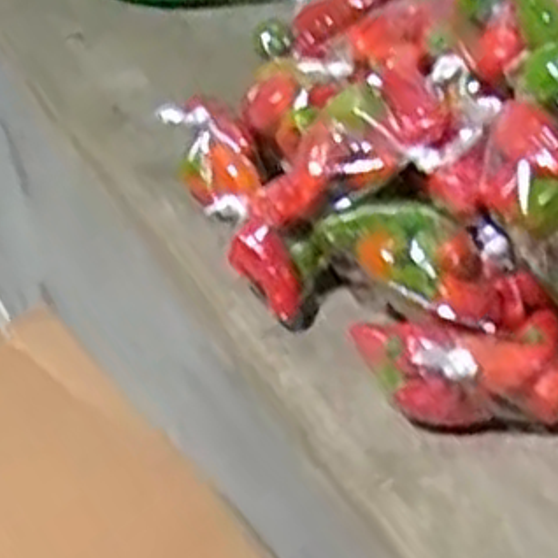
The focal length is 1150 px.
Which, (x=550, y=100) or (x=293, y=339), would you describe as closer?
(x=550, y=100)

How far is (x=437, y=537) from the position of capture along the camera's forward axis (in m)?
0.634

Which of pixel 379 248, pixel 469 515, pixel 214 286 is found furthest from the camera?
pixel 214 286

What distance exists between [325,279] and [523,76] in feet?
0.621

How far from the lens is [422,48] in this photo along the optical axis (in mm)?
801

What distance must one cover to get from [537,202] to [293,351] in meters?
0.189

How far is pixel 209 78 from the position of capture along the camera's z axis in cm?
104.3

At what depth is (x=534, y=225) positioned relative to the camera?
0.662 m

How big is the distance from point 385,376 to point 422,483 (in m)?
0.067

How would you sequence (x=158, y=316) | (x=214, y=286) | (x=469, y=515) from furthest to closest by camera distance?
(x=158, y=316) > (x=214, y=286) > (x=469, y=515)

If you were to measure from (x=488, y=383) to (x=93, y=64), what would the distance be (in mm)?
511

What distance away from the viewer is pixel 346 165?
0.722 meters

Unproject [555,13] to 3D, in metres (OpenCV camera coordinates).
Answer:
(0.170, -0.164, 0.707)

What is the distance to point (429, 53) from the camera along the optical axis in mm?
796

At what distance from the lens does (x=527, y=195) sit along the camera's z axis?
669 millimetres

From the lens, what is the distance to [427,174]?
0.723m

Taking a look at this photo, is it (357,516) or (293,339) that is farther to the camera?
(293,339)

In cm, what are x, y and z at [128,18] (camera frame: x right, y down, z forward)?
(-14.3, -24.8, 107.8)

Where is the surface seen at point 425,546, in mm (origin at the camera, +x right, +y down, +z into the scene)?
(79, 144, 630)

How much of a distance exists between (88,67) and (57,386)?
0.386 meters

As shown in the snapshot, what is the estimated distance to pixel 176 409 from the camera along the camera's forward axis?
0.997 meters

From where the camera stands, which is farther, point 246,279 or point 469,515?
point 246,279

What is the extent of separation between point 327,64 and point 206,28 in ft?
0.902
